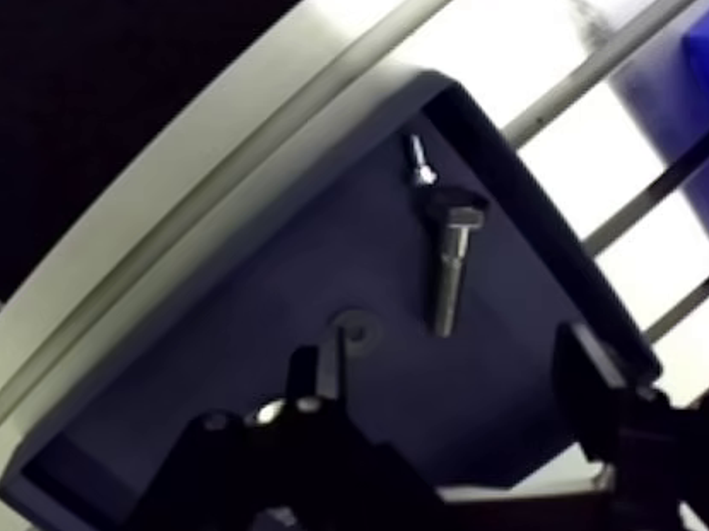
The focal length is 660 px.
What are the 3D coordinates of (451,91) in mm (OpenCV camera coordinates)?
(26, -47, 170)

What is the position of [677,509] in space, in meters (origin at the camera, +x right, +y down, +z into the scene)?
(0.051, 0.038, 0.088)

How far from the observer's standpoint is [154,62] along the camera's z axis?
3.218 feet

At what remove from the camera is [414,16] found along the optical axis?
7.40 inches

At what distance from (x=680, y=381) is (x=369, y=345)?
0.14 metres

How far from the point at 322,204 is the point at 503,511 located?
0.391ft

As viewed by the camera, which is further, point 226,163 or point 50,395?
point 50,395

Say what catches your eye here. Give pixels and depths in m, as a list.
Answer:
- bolt (455,270): 0.198 m

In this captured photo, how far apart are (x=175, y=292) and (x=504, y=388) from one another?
0.12m

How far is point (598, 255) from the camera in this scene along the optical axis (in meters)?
0.22

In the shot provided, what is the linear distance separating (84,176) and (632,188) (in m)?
1.00

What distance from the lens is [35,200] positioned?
1.04 metres

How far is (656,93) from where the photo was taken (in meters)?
0.20

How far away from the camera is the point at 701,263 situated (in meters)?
0.22

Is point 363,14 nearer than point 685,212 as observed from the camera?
Yes

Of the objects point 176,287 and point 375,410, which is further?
point 375,410

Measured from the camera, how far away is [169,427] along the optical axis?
0.735ft

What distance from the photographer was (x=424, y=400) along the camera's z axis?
22.8 centimetres
